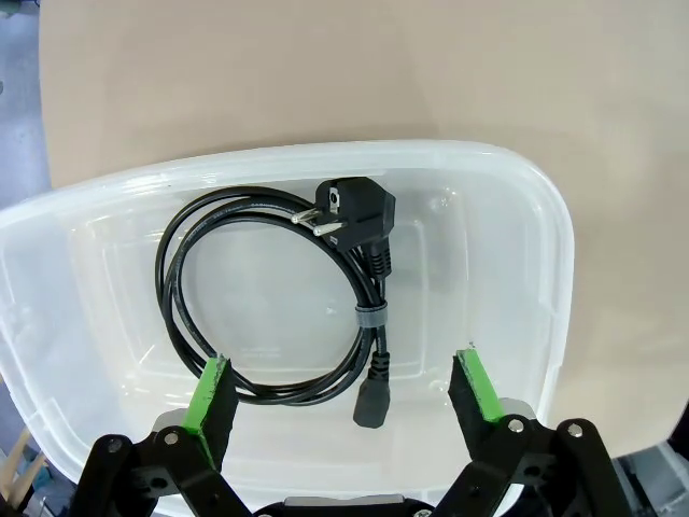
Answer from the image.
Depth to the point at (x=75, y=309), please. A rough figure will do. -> 0.26 m
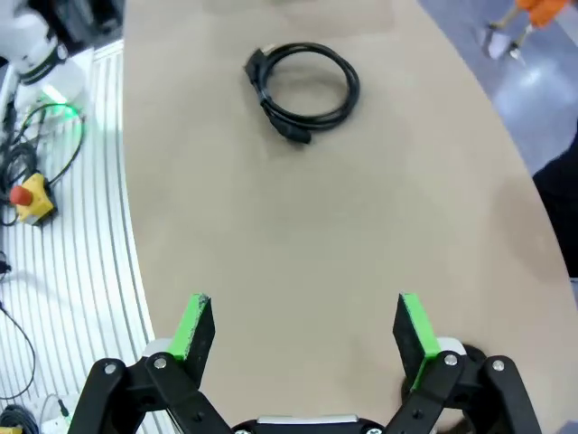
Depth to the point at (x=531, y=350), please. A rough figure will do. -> 0.35 m
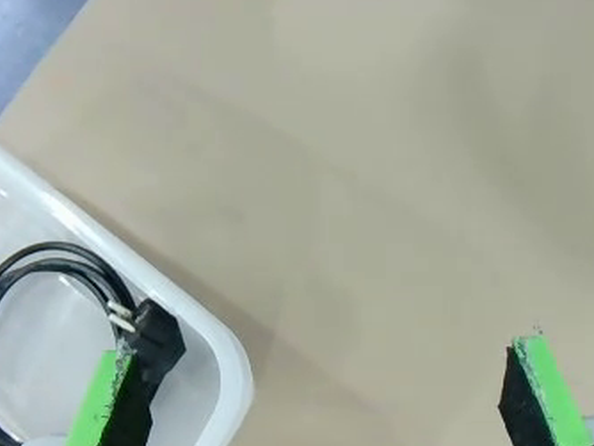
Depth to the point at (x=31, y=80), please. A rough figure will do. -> 0.52 m
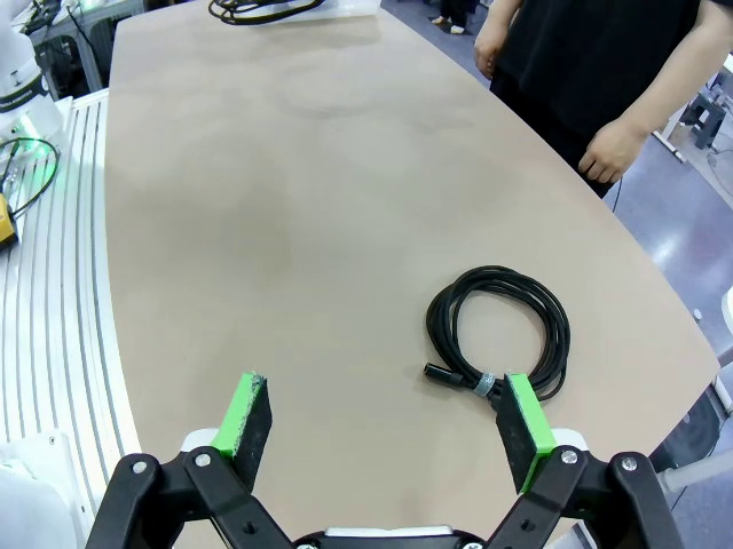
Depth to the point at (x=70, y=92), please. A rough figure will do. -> 1.78 m
